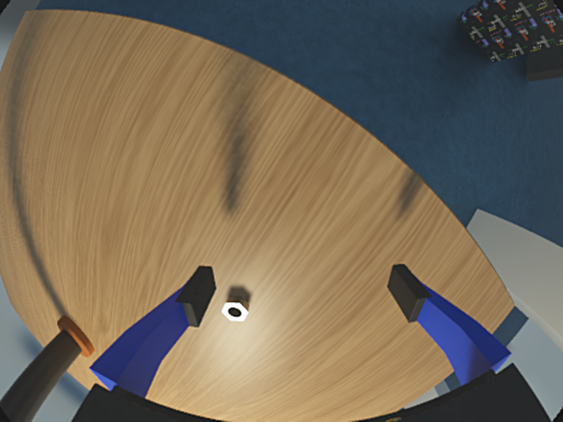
Question: What's the camera-distance offset of the surface at (433, 67) beyond the nut located at (234, 312)?
Answer: 63.3cm

Question: So how far is the surface at (433, 67) from the nut located at (234, 312)?
Answer: 142.8cm

Question: Which is at less depth: the surface at (266, 24) or the surface at (165, 97)?
Answer: The surface at (165, 97)

